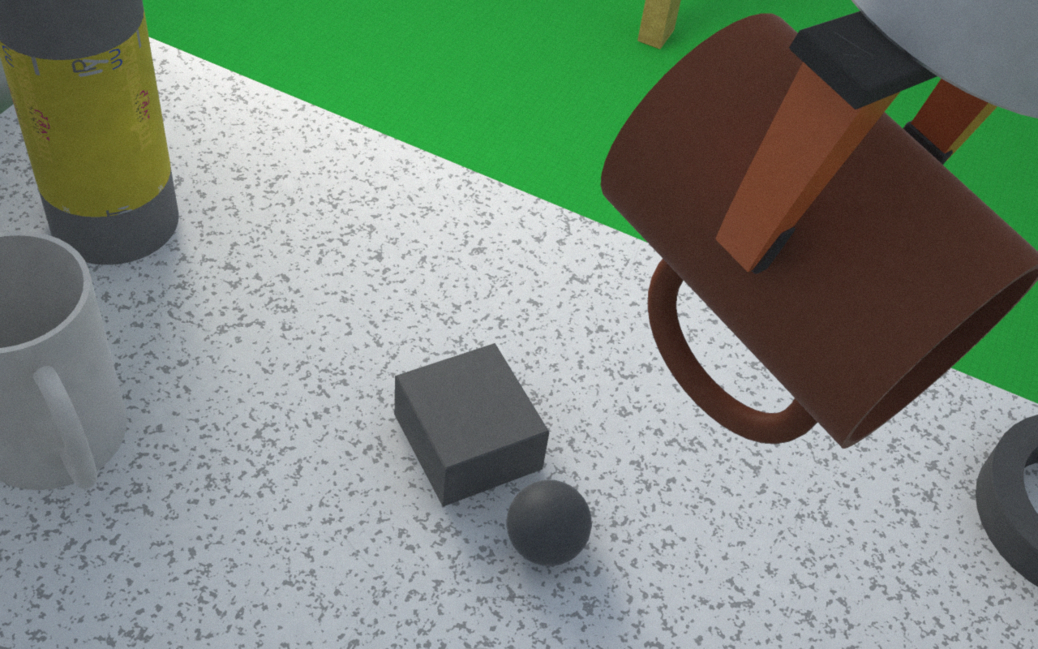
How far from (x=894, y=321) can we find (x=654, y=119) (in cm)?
8.8

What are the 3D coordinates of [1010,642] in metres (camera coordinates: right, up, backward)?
(0.248, -0.161, -0.613)

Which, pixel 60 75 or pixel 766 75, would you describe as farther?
pixel 60 75

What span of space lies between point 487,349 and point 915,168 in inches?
14.03

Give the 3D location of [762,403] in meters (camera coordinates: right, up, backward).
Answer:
(0.140, -0.045, -0.699)

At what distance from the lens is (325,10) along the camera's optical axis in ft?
6.368

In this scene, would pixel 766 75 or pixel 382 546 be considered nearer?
pixel 766 75

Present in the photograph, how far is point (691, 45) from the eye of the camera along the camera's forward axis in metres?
1.966

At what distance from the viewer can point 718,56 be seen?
34.4cm

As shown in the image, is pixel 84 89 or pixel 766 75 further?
pixel 84 89

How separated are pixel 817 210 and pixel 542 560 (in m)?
0.316

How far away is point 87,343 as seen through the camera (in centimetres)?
57.3

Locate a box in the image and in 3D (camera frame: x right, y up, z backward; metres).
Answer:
(469,423), at (-0.025, -0.051, -0.627)

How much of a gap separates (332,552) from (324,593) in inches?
0.91

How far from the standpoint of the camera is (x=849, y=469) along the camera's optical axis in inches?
26.55

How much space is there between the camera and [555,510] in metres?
0.590

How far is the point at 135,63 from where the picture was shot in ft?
2.097

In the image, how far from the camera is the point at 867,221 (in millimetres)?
321
